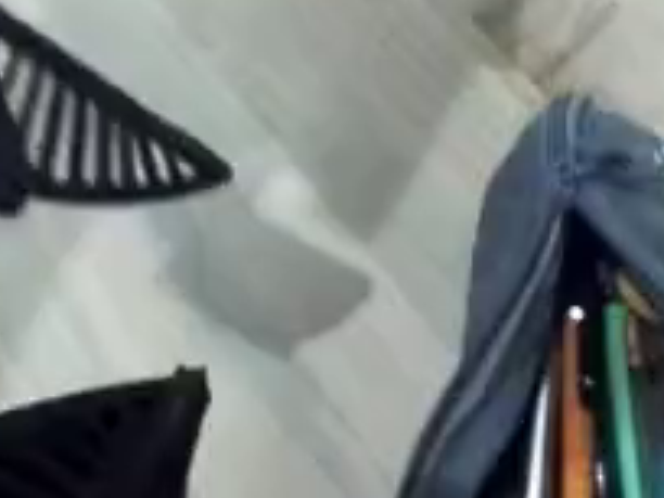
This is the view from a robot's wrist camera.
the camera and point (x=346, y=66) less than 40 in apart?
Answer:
Yes.
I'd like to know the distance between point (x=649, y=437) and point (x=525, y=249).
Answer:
That's roughly 3 in.
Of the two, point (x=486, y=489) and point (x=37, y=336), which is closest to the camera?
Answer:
Point (x=486, y=489), it seems.
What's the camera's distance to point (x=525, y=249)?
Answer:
Roughly 14 in.
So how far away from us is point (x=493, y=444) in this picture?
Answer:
Depth: 14 in.
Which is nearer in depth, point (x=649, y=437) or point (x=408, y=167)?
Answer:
Going with point (x=649, y=437).
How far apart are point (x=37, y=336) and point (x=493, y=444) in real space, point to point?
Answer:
The distance is about 8 in.
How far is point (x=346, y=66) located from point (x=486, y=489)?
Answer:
Looks like 7 in.
